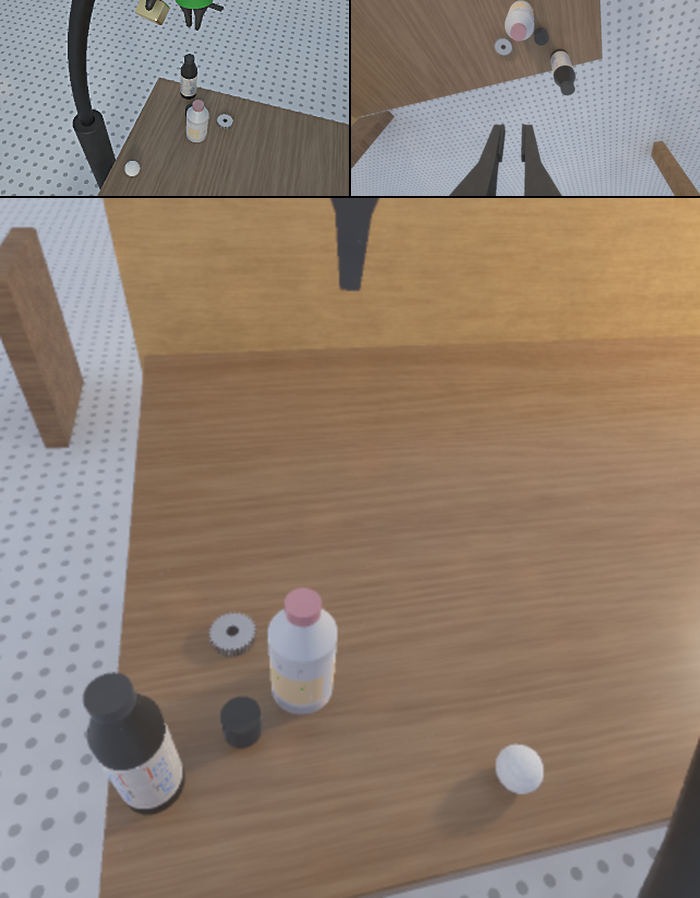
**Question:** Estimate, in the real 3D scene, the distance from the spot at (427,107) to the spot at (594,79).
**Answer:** 1.37 meters

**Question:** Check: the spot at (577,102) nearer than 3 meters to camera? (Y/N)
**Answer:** Y

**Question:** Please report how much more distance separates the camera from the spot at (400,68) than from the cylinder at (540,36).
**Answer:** 0.10 meters

